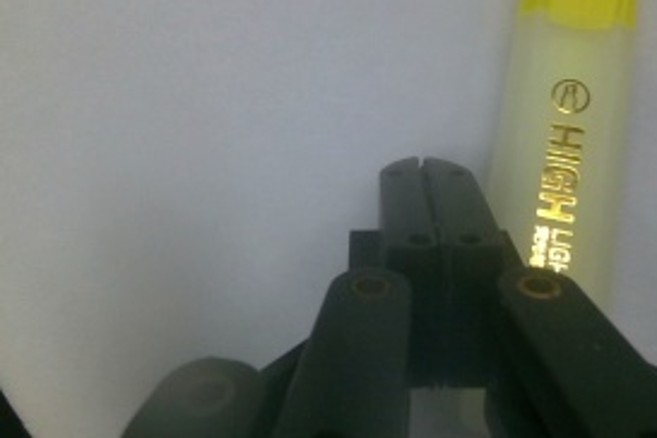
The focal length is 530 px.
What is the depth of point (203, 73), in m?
0.127
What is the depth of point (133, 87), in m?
0.128
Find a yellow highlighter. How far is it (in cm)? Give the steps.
Location: (557, 162)
Opposite edges: (506, 82), (626, 94)
Apparent size = √((626 - 506)² + (94 - 82)²) = 121 px
True size ≈ 2.6 cm
Depth = focal length · true size / apparent size = 530 · 2.6 / 121 = 11.4 cm
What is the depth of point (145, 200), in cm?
12.1
